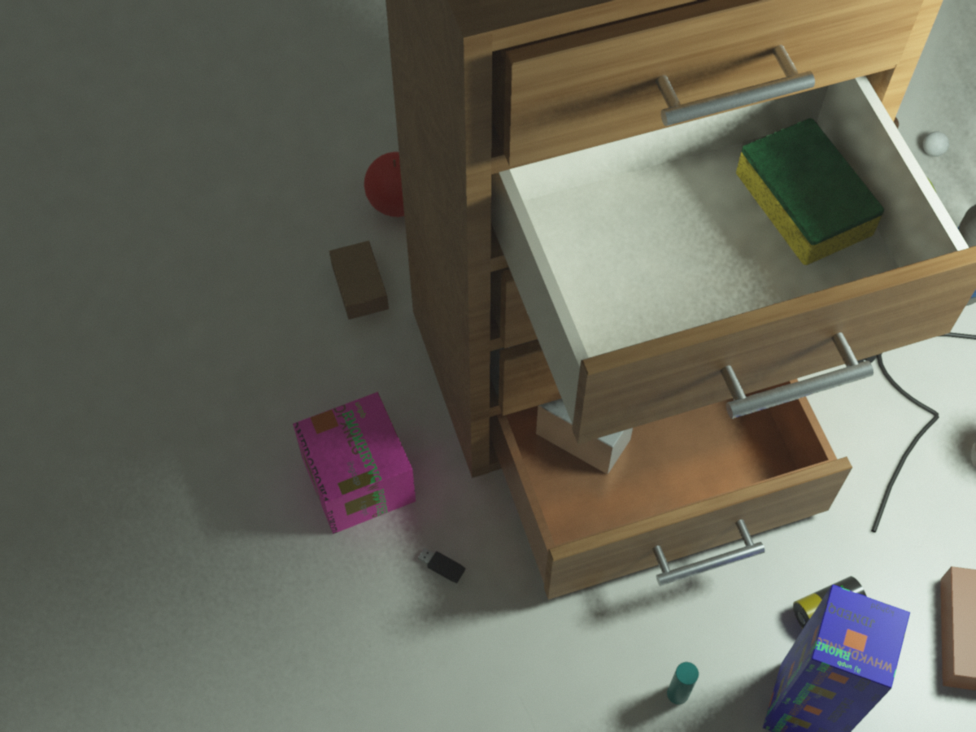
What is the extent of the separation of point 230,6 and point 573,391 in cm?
94.6

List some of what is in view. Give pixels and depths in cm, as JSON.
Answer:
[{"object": "ball", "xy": [935, 144], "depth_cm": 153.0}, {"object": "sponge", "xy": [808, 191], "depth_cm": 100.8}]

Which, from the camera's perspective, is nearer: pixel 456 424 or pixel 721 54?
pixel 721 54

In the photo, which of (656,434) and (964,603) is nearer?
(964,603)

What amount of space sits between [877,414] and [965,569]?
190mm

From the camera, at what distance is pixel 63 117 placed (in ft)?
5.17

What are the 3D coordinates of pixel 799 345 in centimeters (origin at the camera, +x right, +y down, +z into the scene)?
(21.1, -1.4, 92.3)

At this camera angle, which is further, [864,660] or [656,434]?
[656,434]

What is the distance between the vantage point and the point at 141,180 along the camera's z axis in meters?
1.53

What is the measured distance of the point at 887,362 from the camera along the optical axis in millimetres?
1421

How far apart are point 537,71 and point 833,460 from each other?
1.829 ft

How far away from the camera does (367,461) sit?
1279 mm

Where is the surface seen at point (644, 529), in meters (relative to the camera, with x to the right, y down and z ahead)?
(0.138, 0.145, 1.200)

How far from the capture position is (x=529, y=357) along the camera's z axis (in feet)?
3.78

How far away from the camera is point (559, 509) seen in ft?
4.32

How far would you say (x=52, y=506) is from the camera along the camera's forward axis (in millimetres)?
1340

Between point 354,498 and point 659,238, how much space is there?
0.42 meters

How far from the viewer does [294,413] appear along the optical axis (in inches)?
54.73
